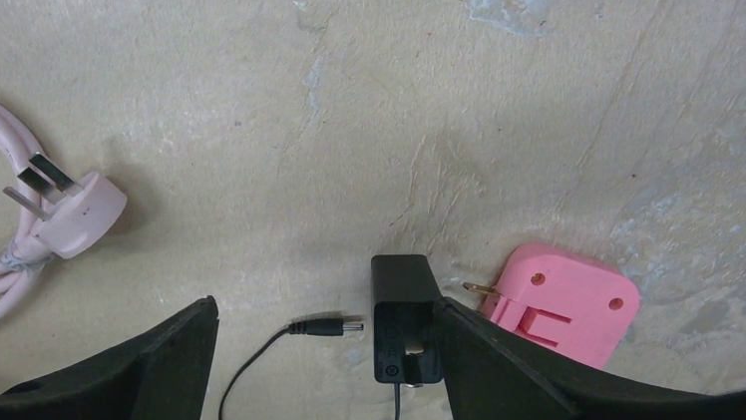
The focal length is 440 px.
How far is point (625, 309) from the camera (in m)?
0.18
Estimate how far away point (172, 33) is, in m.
0.17
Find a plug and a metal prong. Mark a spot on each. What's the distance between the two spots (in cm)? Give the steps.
Plug: pixel (84, 210), depth: about 16.4 cm
Metal prong: pixel (28, 205), depth: about 17.5 cm
Gap across the image: about 3.0 cm
Depth gap = 17.5 - 16.4 = 1.1 cm
Distance = sqrt(gap across the image^2 + depth gap^2) = sqrt(3.0^2 + 1.1^2) = 3.2 cm
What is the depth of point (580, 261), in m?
0.18
